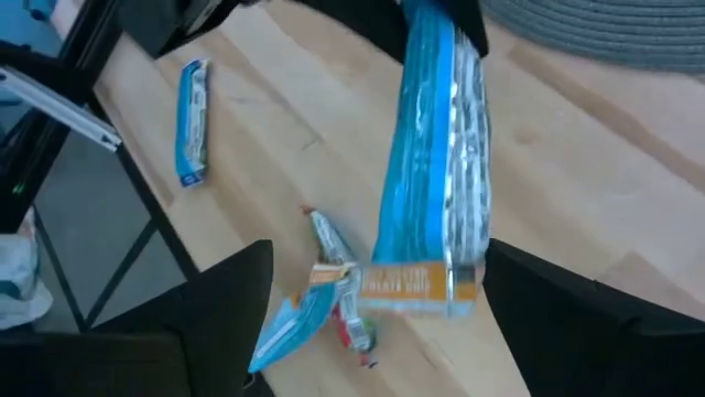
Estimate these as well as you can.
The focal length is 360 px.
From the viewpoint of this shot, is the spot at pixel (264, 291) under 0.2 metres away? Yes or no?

Yes.

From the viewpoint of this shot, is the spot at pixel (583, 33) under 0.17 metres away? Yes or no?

No.

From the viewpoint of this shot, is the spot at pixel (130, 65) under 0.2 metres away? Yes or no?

No.

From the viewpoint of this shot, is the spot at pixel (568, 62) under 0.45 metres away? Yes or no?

Yes.

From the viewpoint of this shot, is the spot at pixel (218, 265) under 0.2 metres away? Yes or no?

Yes.

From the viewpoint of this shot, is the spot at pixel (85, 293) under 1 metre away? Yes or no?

No.

